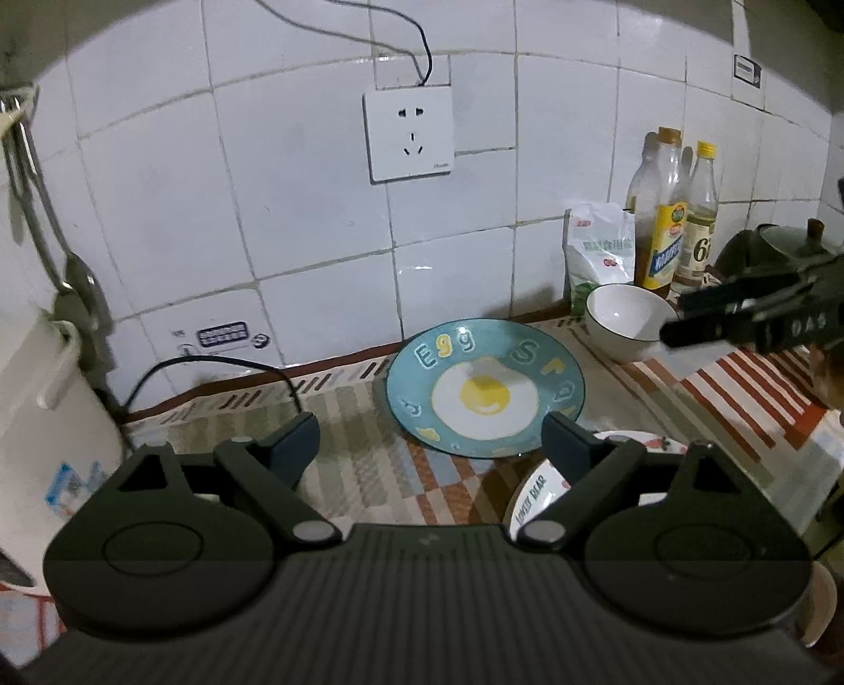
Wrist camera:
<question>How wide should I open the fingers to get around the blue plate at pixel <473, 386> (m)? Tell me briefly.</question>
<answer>The blue plate at pixel <473, 386> is approximately 0.199m in width.</answer>
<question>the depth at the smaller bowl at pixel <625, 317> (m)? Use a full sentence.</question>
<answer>Relative to the camera, the smaller bowl at pixel <625, 317> sits at a depth of 0.460m.</answer>
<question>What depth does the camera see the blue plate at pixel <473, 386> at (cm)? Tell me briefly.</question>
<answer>The blue plate at pixel <473, 386> sits 41.4cm from the camera.</answer>
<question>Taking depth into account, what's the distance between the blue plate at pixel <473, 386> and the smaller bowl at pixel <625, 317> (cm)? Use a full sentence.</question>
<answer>The vector from the blue plate at pixel <473, 386> to the smaller bowl at pixel <625, 317> has a length of 22.4cm.</answer>
